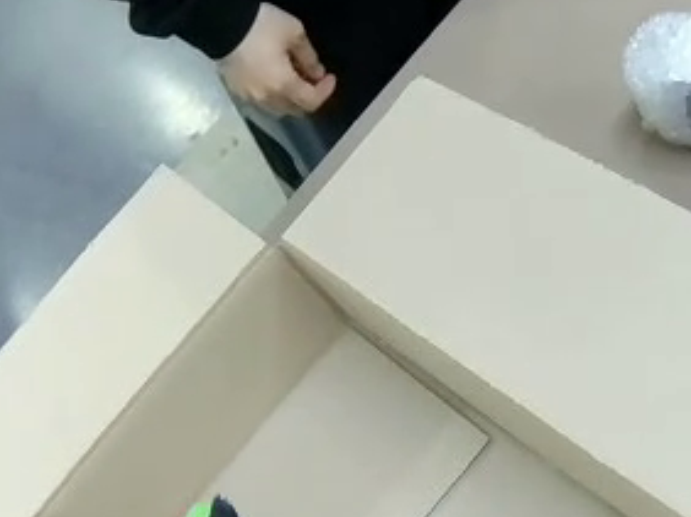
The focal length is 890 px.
(1) how much behind the spot at pixel <530, 334> is the spot at pixel <47, 89>
Use centimetres.
Solution: It's 195.1 cm deeper.
(2) Length of the straight line joining the spot at pixel <77, 60> and the spot at pixel <40, 501>? Use centimetres.
Solution: Looks like 209.9 cm.
(3) Is the spot at pixel <211, 231> located more distant from the camera compared to the spot at pixel <6, 231>? Yes or no?
Solution: No
